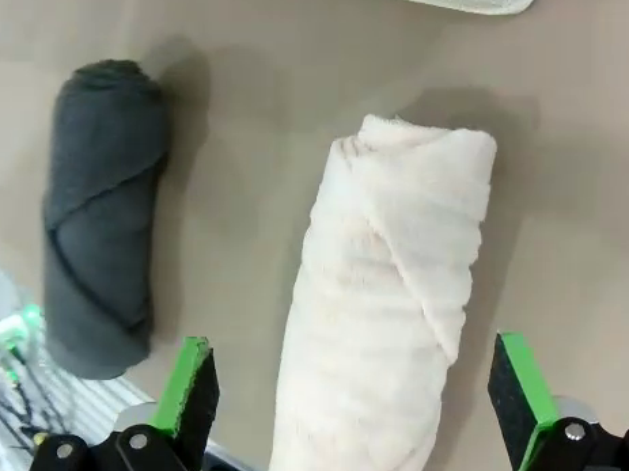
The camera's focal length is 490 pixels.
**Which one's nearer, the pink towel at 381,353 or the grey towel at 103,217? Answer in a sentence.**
The pink towel is closer to the camera.

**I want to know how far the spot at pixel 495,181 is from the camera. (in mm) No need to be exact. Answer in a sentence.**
I'd say 216 millimeters.

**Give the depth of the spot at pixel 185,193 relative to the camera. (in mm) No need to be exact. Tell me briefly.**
311 millimeters, roughly.

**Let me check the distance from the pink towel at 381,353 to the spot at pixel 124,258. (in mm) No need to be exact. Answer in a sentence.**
That's roughly 179 millimeters.

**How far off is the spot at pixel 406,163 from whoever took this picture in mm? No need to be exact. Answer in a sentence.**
It's 173 millimeters away.

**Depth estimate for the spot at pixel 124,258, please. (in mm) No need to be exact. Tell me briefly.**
Looks like 292 millimeters.

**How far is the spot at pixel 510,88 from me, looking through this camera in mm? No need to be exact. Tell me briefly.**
Close to 207 millimeters.

